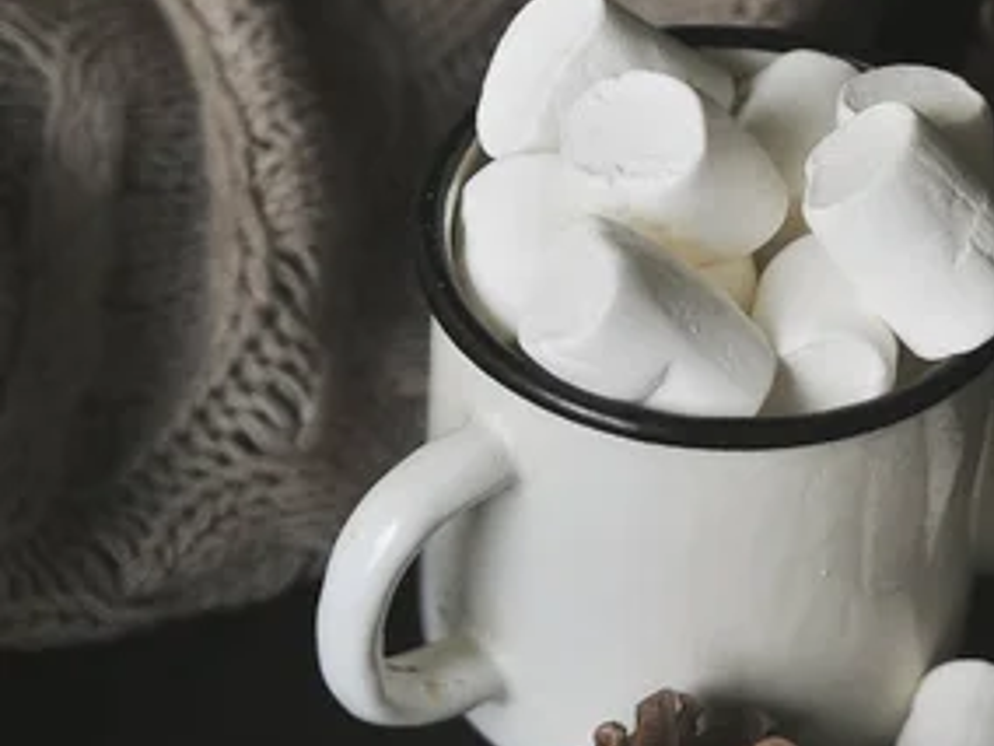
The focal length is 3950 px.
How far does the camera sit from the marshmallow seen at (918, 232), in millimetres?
536 mm.

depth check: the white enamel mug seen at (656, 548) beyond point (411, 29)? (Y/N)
N.

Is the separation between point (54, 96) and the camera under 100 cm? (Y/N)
Y.

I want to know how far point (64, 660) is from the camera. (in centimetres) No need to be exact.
Somewhere near 61 cm.

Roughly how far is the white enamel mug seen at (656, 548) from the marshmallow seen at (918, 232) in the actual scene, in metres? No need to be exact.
Roughly 0.06 m.

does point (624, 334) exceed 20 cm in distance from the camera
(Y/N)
Y.

